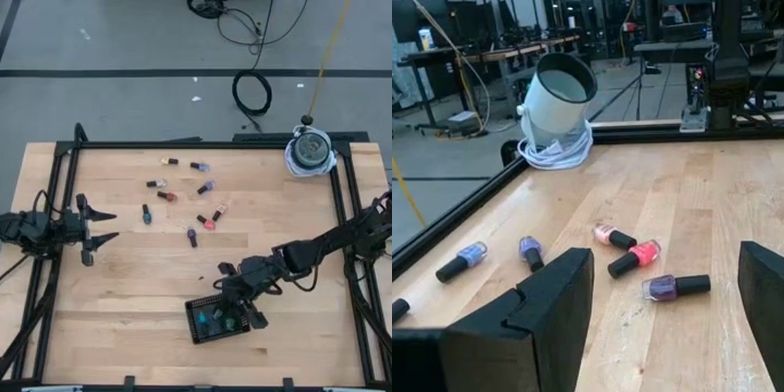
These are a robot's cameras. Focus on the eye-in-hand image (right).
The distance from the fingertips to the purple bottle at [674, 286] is 25 cm.
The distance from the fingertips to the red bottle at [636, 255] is 29 cm.
